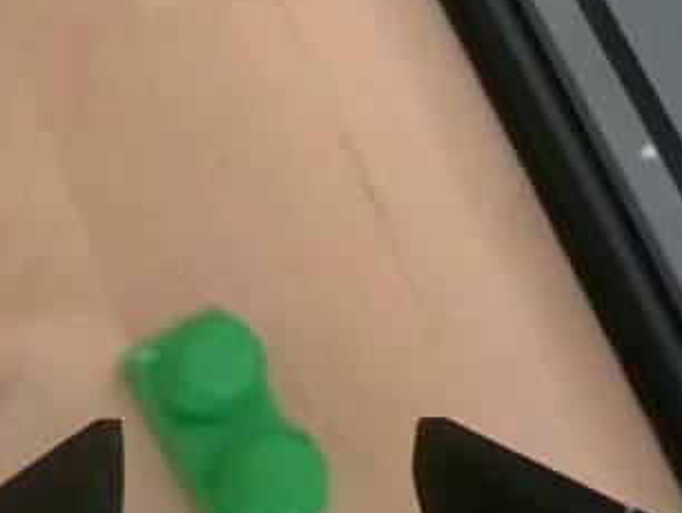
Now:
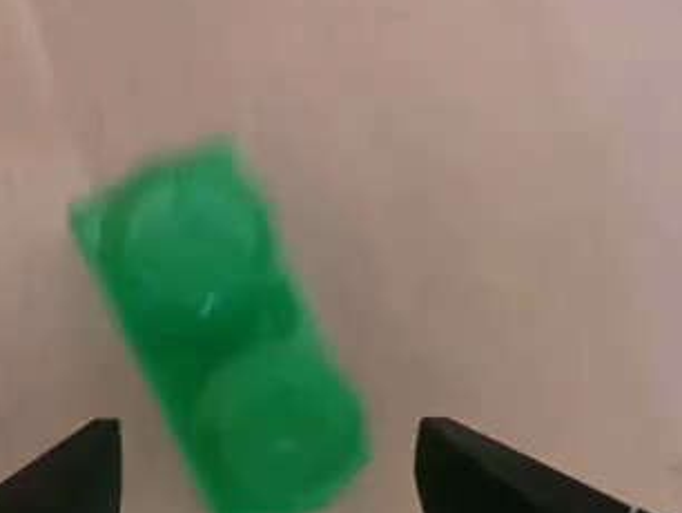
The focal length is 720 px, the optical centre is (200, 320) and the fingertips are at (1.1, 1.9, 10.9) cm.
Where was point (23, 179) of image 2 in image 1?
[79, 340]
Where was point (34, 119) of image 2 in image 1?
[87, 300]
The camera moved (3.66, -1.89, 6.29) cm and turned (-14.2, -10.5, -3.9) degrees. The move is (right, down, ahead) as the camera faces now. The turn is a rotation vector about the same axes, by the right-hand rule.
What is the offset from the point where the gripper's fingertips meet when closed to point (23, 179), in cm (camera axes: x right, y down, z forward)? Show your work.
In image 1: (79, 340)
Lens distortion: small
Without the rotation = (79, 340) rotated by (14.2, 10.5, 3.9) degrees = (216, 156)
Parallax in x = 216 - 23 = 193 px
Pixels from centre = 216 - 200 = 16 px
Depth = (focal length × move right - pixels from centre × move ahead) / parallax = (720 × 3.66 - 16 × 6.29) / 193 = (2635.2 - 100.64) / 193 = 2534.56 / 193 = 13.1 cm
Right of the camera = (x - centre x) × depth / focal length = (23 - 200) × 13.1 / 720 = -3.2 cm
Down from the camera = (y - centre y) × depth / focal length = (179 - 320) × 13.1 / 720 = -2.6 cm
Offset = (right, down, depth) - fingertips = (-3.2, -2.6, 13.1) - (1.1, 1.9, 10.9) = (-4.3, -4.5, 2.2) cm
Between the fingers? no
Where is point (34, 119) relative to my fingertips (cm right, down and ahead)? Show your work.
In image 1: (87, 300)
Lens distortion: small
Without the rotation = (87, 300) rotated by (14.2, 10.5, 3.9) degrees = (227, 114)
Parallax in x = 227 - 34 = 193 px
Pixels from centre = 227 - 200 = 27 px
Depth = (focal length × move right - pixels from centre × move ahead) / parallax = (720 × 3.66 - 27 × 6.29) / 193 = (2635.2 - 169.83) / 193 = 2465.37 / 193 = 12.8 cm
Right of the camera = (x - centre x) × depth / focal length = (34 - 200) × 12.8 / 720 = -3.0 cm
Down from the camera = (y - centre y) × depth / focal length = (119 - 320) × 12.8 / 720 = -3.6 cm
Offset = (right, down, depth) - fingertips = (-3.0, -3.6, 12.8) - (1.1, 1.9, 10.9) = (-4.1, -5.5, 1.9) cm
Between the fingers? no
